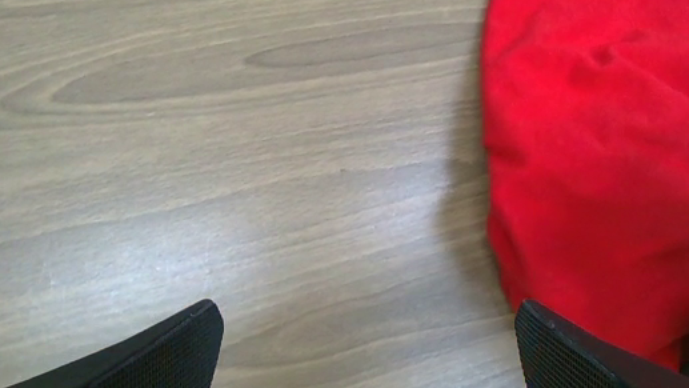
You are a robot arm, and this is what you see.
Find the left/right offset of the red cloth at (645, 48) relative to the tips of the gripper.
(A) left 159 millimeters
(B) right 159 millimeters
B
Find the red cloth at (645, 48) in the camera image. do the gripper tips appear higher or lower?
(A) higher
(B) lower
B
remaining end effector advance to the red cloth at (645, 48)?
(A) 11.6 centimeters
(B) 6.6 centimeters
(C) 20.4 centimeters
C
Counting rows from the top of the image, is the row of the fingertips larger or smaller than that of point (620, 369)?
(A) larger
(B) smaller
B
